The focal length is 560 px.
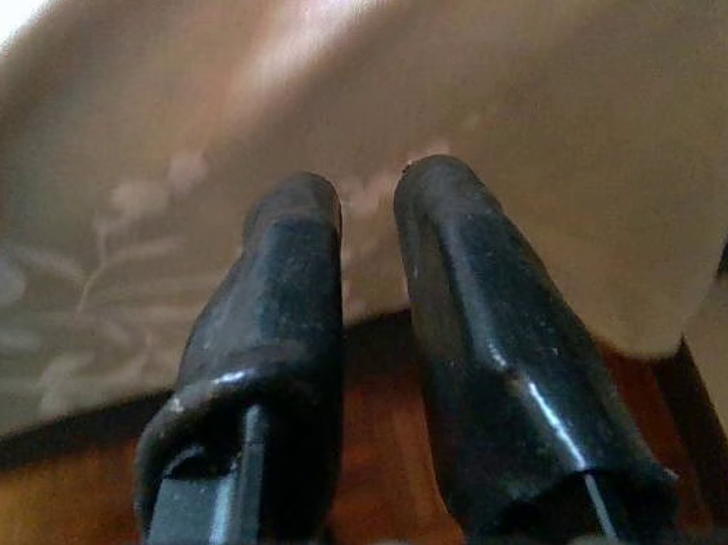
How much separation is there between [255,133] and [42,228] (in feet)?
0.27

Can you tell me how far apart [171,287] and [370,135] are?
109 mm

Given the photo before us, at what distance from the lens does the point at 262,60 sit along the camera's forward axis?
14.7 centimetres

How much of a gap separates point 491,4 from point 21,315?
20.5 cm

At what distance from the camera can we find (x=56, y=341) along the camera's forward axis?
241mm

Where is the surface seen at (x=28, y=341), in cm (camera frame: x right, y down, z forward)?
(-14.1, 2.9, 23.4)

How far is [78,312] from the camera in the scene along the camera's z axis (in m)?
0.23

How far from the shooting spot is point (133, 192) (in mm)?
175

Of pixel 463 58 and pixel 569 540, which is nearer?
pixel 569 540

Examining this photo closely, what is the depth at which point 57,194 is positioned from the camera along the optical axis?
172 mm

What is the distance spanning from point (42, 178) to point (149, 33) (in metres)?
0.06

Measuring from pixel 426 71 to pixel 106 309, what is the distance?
164mm

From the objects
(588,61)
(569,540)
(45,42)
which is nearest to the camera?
(569,540)

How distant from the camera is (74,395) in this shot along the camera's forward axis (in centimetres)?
27.5

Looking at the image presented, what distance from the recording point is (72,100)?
0.15 m

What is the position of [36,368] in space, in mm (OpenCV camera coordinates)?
(-146, 43, 249)

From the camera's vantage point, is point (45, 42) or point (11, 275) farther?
point (11, 275)

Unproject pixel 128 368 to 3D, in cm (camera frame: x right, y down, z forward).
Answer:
(-11.5, 4.7, 27.3)

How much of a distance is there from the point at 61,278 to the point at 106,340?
50mm

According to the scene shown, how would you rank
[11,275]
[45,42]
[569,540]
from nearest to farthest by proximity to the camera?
[569,540]
[45,42]
[11,275]

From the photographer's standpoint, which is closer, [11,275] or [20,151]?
[20,151]

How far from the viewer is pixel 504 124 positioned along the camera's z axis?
178 millimetres

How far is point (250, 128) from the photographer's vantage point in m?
0.16
